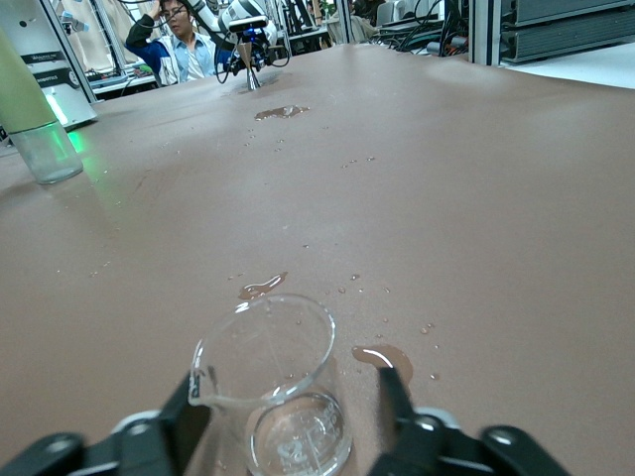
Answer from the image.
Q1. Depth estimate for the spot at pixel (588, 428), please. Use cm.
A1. about 14.4 centimetres

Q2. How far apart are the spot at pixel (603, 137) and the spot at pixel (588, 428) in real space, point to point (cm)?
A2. about 32.8 centimetres

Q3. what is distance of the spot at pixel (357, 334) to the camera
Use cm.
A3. about 20.9 centimetres

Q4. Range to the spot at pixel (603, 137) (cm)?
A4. about 36.6 centimetres

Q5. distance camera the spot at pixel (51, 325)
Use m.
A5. about 0.271 metres

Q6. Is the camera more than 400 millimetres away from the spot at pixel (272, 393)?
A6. no

